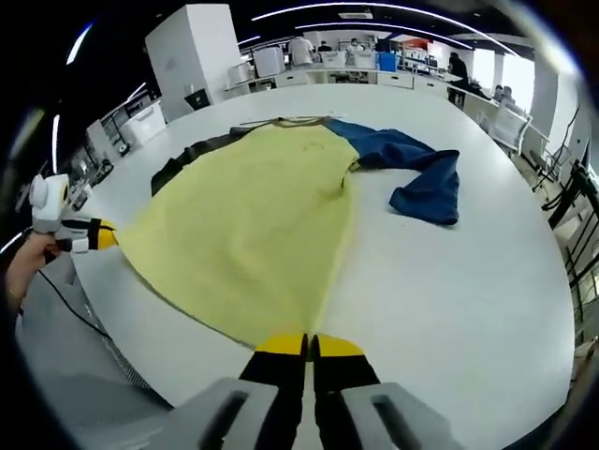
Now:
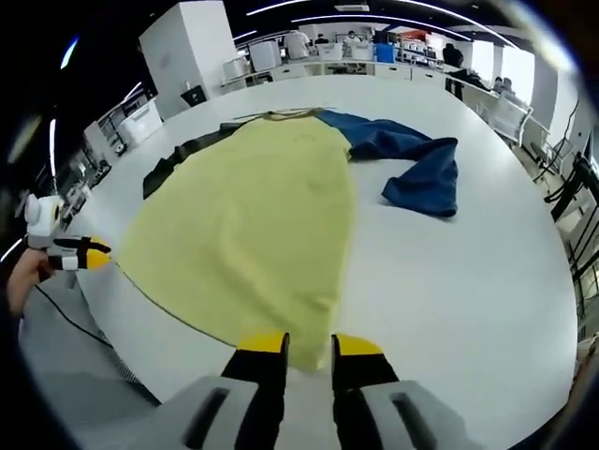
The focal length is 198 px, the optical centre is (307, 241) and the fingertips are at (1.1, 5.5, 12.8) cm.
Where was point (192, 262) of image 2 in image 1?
[201, 260]
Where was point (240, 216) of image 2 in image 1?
[249, 218]
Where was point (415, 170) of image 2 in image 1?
[419, 180]
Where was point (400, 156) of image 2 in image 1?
[405, 166]
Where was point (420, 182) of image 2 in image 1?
[424, 192]
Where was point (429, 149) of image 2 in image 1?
[432, 160]
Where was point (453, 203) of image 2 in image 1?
[455, 212]
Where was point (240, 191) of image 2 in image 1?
[251, 195]
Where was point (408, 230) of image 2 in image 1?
[413, 237]
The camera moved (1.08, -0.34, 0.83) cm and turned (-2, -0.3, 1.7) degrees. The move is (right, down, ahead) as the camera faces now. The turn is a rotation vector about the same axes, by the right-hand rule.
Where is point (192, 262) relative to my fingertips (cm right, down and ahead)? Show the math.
In image 1: (201, 260)
Lens distortion: too large to triangulate
Depth ~ 18.4 cm
Right of the camera ~ -12.2 cm
Down from the camera ~ 2.1 cm
Offset = (right, down, depth) - fingertips = (-12.2, 2.1, 18.4) - (1.1, 5.5, 12.8) = (-13.3, -3.4, 5.6) cm
Would the fingertips close on that exact spot? no
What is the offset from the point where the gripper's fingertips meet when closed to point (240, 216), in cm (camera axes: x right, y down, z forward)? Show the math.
In image 1: (249, 218)
Lens distortion: too large to triangulate
Depth ~ 20.9 cm
Right of the camera ~ -7.5 cm
Down from the camera ~ -2.9 cm
Offset = (right, down, depth) - fingertips = (-7.5, -2.9, 20.9) - (1.1, 5.5, 12.8) = (-8.6, -8.4, 8.1) cm
Would the fingertips close on that exact spot? no
